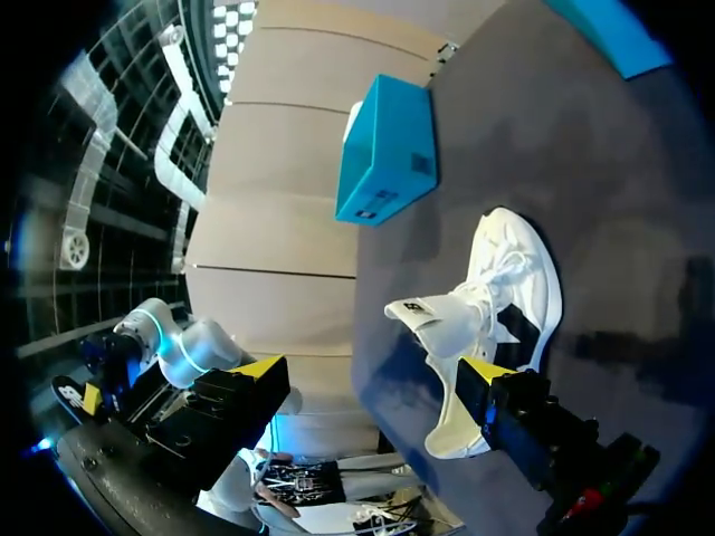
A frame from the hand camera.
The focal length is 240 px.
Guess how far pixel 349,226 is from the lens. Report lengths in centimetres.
187.5 cm
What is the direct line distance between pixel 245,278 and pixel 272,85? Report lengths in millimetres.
1631 mm
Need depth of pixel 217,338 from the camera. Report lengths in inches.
14.9 in
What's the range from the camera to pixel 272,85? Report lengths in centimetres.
136.2 cm
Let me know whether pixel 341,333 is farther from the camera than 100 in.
nope
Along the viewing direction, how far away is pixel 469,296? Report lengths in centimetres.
20.7 cm
